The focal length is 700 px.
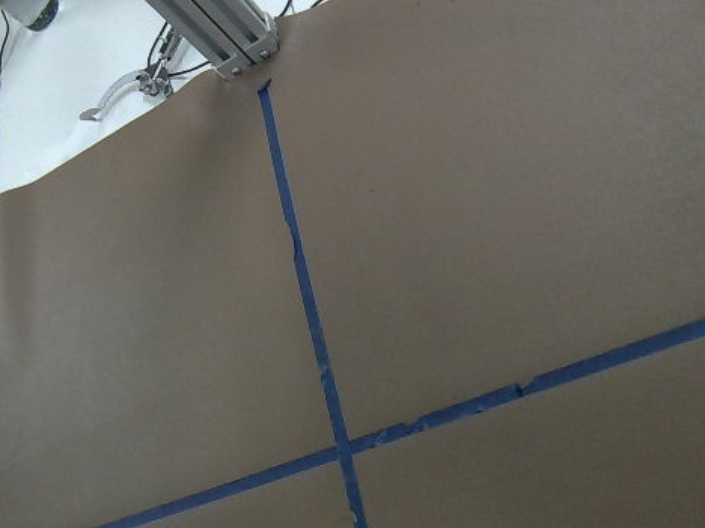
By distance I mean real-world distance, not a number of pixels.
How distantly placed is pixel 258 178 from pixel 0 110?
2.161 ft

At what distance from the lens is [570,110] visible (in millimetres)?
497

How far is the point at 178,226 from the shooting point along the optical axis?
2.091 feet

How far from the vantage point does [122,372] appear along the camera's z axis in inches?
23.92

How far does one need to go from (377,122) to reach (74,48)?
0.650m

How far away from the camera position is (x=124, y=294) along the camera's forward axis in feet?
2.103

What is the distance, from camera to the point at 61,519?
0.583 metres

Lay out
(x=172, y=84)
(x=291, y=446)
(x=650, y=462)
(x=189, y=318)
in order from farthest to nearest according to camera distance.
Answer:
(x=172, y=84), (x=189, y=318), (x=291, y=446), (x=650, y=462)

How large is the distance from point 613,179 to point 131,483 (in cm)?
43.3

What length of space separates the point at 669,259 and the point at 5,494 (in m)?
0.586

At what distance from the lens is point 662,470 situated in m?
0.396

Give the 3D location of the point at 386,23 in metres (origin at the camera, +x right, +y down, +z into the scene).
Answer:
(0.029, -0.208, 0.605)

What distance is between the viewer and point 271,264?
57.2 centimetres

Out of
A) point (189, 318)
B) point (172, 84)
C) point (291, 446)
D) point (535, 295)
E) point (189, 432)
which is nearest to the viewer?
point (535, 295)

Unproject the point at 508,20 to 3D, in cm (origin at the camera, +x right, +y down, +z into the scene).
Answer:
(12.0, -18.9, 54.8)

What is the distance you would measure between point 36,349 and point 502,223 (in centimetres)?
46.7

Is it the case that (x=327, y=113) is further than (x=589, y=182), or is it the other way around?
(x=327, y=113)

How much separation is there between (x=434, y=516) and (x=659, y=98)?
0.308m

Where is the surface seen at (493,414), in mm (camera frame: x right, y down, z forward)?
(89, 95, 448)

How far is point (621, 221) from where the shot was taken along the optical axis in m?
0.454

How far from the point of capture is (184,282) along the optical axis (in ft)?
2.003

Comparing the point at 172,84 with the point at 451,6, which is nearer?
the point at 451,6

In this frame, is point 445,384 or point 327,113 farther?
point 327,113
